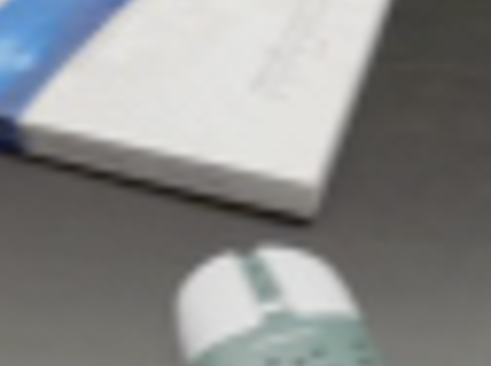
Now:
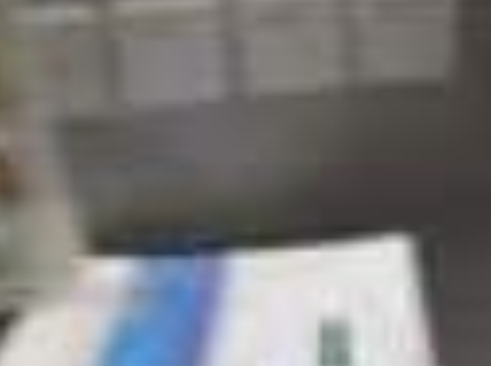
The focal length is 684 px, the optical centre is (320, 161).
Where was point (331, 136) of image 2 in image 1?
out of view
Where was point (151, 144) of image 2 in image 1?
out of view
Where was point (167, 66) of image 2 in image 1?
out of view
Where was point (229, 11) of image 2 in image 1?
out of view
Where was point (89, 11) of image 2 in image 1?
out of view
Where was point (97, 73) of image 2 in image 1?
out of view
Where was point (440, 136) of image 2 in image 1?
out of view
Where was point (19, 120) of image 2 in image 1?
out of view
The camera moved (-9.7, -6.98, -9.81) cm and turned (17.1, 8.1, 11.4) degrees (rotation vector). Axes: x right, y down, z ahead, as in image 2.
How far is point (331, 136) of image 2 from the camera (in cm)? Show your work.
Match in image 1: out of view, so can't triangulate
Depth by eye: about 61.9 cm
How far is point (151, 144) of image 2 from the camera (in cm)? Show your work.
Match in image 1: out of view, so can't triangulate
Depth by eye: about 58.0 cm
